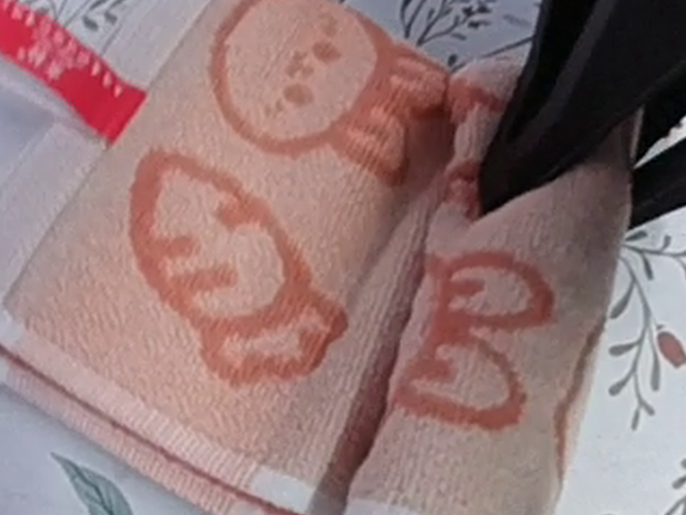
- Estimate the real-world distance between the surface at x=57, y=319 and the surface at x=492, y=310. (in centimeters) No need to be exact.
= 9
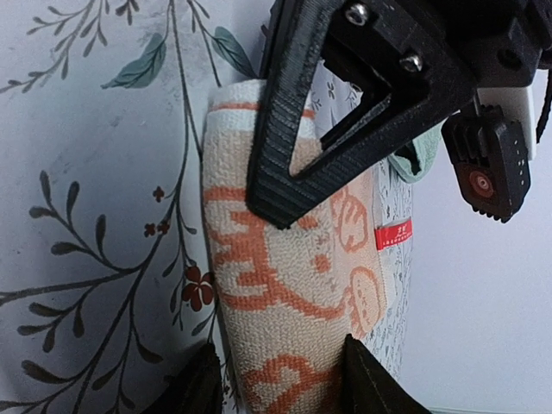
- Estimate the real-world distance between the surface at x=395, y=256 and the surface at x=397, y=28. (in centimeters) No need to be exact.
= 36
